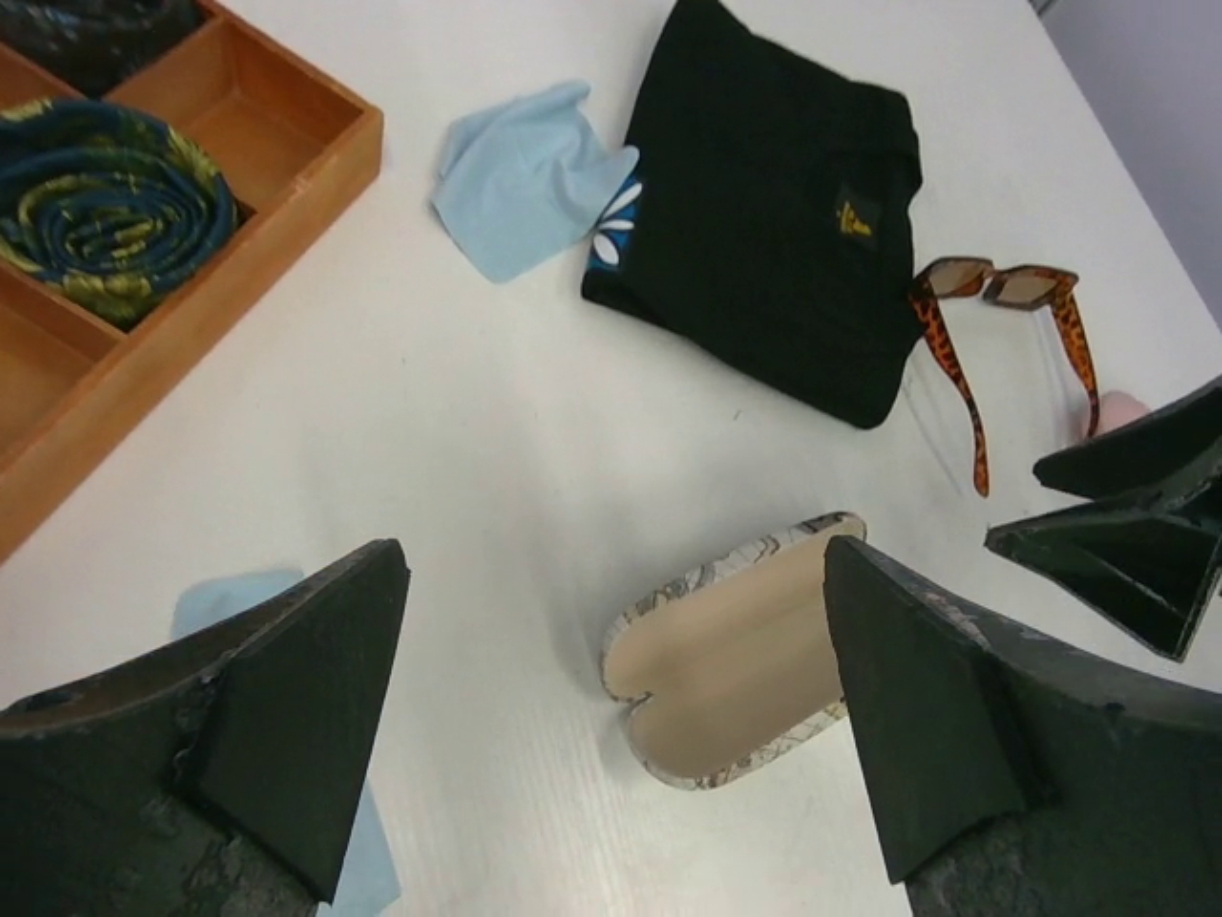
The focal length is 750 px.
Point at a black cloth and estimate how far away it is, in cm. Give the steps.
Location: (766, 247)
Edges: (626, 138), (911, 273)
Size in the image = sqrt((911 - 626)^2 + (273 - 138)^2) = 315 px
Physical size: about 21.4 cm
Distance from the camera = focal length * physical size / size in the image = 750 * 21.4 / 315 = 51.0 cm
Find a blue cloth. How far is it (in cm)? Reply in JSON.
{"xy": [527, 186], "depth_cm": 44.3}
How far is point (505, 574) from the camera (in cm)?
35.9
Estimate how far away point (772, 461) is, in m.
0.434
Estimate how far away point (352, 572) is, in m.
0.120
